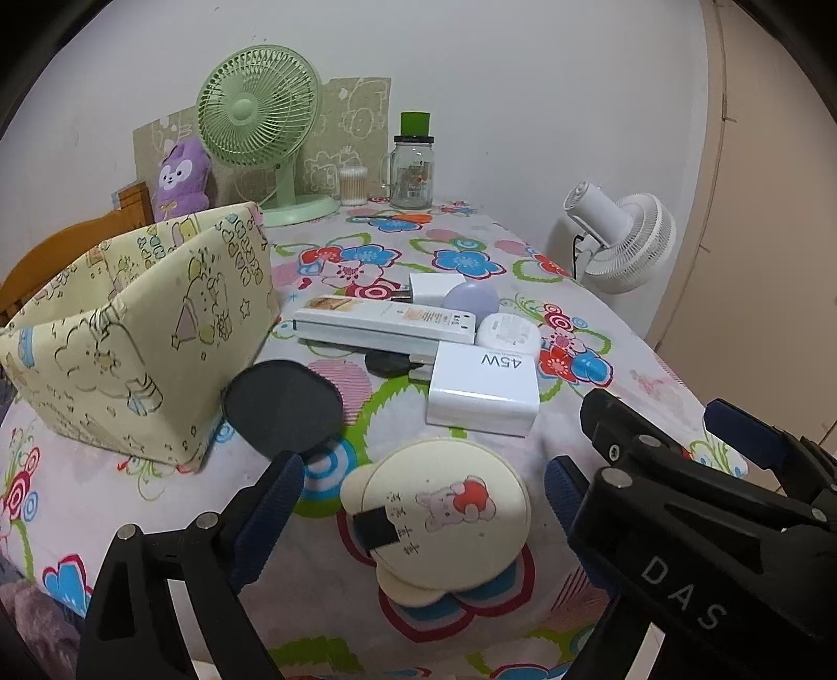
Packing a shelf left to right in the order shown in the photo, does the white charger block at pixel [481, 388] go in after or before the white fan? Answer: Before
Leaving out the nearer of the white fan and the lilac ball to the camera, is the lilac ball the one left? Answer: No
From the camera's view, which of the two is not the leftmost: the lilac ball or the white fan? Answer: The white fan
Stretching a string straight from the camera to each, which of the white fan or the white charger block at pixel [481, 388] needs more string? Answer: The white fan
